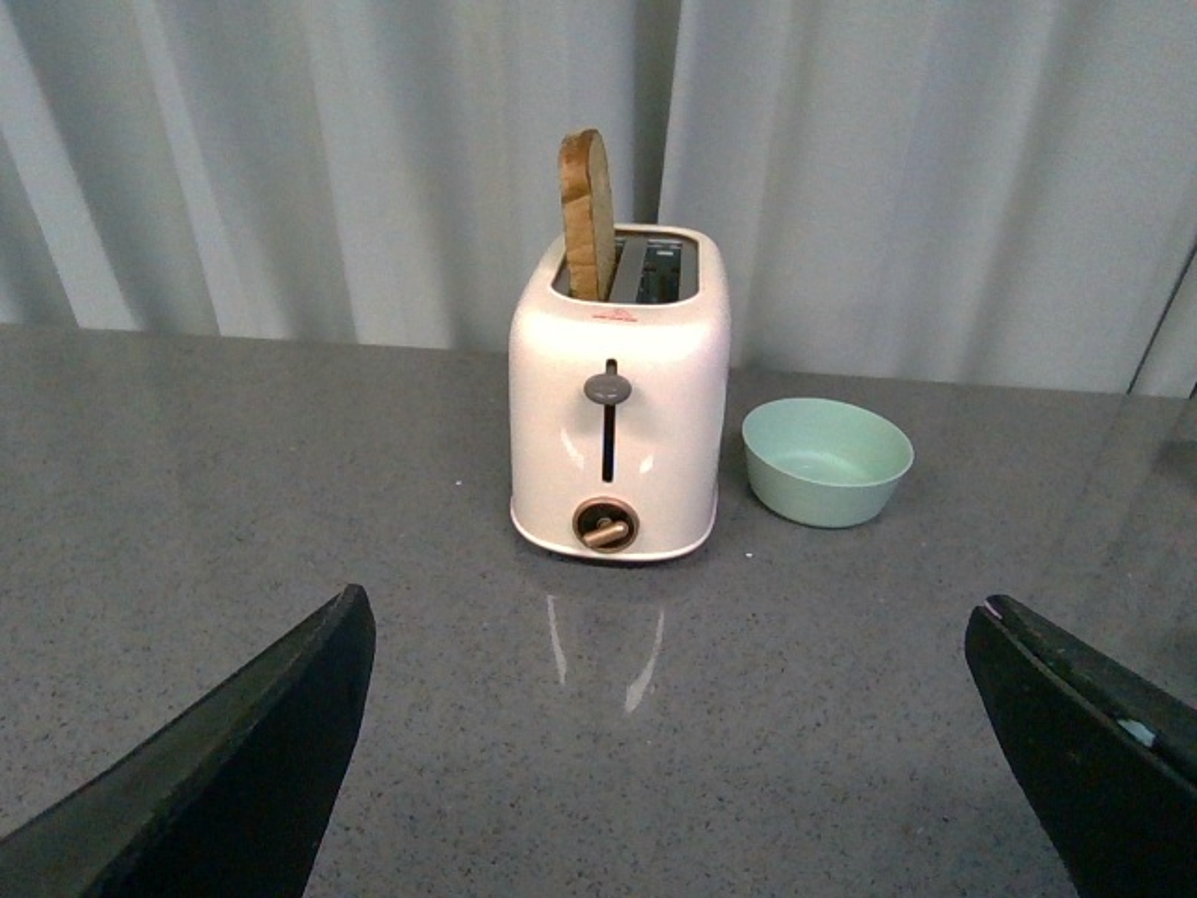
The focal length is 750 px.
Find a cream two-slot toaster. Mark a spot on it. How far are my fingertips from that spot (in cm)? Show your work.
Where the fingertips would meet: pixel (663, 617), depth ≈ 10.2 cm
Cream two-slot toaster: pixel (618, 378), depth ≈ 38.4 cm
Forward = object depth − fingertip depth = 38.4 − 10.2 = 28.2 cm
Right of the fingertips ≈ 0.2 cm
Down from the fingertips ≈ -6.3 cm
Distance = √(forward² + right² + down²) = √(28.2² + 0.2² + (-6.3)²) = 28.9 cm
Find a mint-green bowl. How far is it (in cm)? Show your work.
Position in the image: (829, 459)
Edge pixels: (749, 463), (911, 463)
Size in pixels = 911 − 749 = 162 px
Actual size ≈ 11.4 cm
Depth = focal length × actual size / size in pixels = 750 × 11.4 / 162 = 52.8 cm
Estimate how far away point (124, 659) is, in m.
0.406
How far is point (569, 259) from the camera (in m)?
0.447
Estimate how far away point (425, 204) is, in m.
0.684
